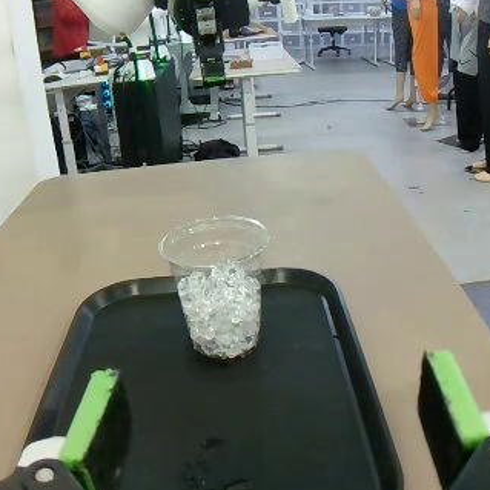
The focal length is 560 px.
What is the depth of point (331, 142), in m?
4.248
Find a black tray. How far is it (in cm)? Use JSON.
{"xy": [266, 449], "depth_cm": 35.7}
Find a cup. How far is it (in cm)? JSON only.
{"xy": [211, 280], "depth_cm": 41.4}
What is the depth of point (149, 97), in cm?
293.9
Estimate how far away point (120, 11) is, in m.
0.746
